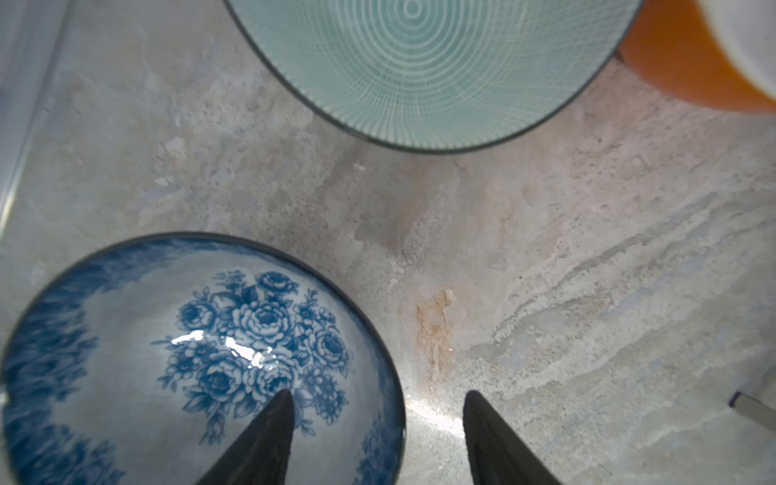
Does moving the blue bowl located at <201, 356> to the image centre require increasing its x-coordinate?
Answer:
Yes.
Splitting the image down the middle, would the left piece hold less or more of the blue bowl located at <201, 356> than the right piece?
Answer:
More.
